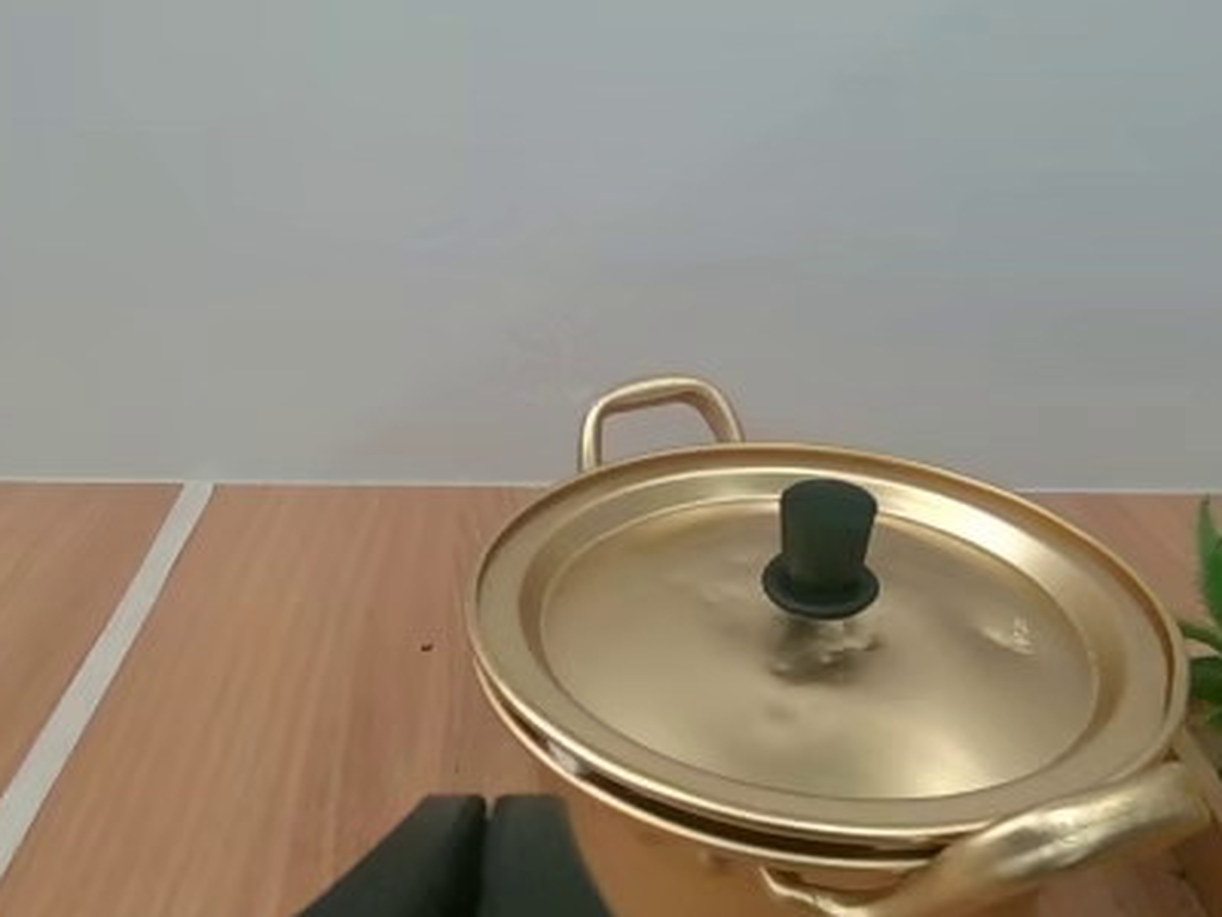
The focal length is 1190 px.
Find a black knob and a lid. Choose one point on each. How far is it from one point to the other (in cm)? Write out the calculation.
Black knob: at (820, 582), depth ≈ 27.9 cm
Lid: at (820, 643), depth ≈ 27.2 cm
Difference in the image plane ≈ 1.4 cm
Depth difference = 27.9 - 27.2 = 0.7 cm
Straight-line distance = √(difference in the image plane² + depth difference²) = √(1.4² + 0.7²) = 1.6 cm
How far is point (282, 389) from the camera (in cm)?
47.4
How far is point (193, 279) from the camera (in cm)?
45.0
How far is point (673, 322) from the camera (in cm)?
46.3
